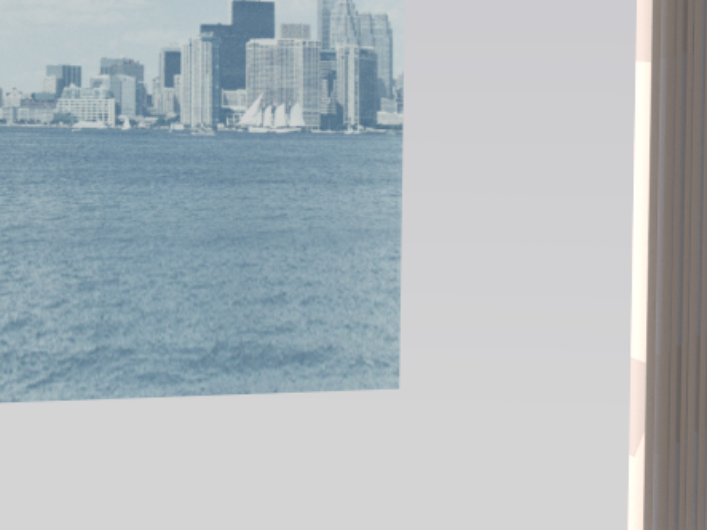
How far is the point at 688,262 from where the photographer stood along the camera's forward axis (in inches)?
91.8

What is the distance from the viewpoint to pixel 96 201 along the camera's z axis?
31421mm

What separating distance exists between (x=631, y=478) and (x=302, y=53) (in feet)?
99.2

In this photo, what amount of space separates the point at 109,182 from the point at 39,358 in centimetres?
410

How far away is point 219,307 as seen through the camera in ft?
106

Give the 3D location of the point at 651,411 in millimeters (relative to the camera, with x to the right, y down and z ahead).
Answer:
(483, 236, 2292)

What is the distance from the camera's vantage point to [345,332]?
108 ft

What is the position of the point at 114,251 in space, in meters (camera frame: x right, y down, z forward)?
(-5.27, -0.32, 31.62)

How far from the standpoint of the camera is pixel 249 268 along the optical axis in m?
32.3

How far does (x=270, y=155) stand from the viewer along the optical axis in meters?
32.2

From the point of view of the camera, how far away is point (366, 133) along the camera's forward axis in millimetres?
32576

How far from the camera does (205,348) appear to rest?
32.2 meters

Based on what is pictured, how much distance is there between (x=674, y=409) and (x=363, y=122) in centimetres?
3043

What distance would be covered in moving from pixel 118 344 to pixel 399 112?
8.21 metres

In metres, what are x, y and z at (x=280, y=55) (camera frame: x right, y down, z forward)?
(-1.66, -4.77, 31.98)

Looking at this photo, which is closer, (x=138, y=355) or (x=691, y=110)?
(x=691, y=110)

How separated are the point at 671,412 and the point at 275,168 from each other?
98.6 feet

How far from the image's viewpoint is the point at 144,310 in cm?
3187

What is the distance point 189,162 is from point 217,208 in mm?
1225
